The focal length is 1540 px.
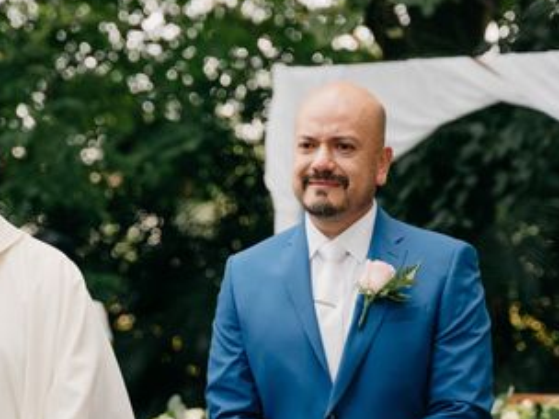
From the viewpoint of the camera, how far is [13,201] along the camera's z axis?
10.3 metres

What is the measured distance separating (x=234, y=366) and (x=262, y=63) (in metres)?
8.21

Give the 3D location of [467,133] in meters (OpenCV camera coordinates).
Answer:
(1.33, -0.54, 10.87)

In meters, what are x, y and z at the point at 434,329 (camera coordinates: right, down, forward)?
(0.37, 0.29, 3.64)

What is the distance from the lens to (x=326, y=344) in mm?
3639

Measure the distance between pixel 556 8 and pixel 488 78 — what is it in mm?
1617

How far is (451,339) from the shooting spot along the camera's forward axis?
3614 mm

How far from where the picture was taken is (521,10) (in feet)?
35.9

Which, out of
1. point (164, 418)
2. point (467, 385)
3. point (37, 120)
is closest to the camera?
point (467, 385)

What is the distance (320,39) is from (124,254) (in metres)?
2.82

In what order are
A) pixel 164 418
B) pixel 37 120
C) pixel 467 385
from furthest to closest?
1. pixel 37 120
2. pixel 164 418
3. pixel 467 385

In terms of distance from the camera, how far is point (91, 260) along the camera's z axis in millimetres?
11791

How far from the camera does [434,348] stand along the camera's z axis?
363 cm

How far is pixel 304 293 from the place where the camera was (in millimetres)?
3657

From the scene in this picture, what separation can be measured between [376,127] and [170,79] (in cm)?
775

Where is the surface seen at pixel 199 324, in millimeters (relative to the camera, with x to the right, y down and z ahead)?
(-583, 838, 11204)

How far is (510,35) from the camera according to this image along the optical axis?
35.7 feet

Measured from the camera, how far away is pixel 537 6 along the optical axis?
421 inches

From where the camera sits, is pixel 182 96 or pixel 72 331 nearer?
pixel 72 331

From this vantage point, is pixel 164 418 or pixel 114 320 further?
pixel 114 320

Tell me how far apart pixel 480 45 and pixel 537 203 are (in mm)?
1436

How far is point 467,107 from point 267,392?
589cm

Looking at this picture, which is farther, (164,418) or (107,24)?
(107,24)
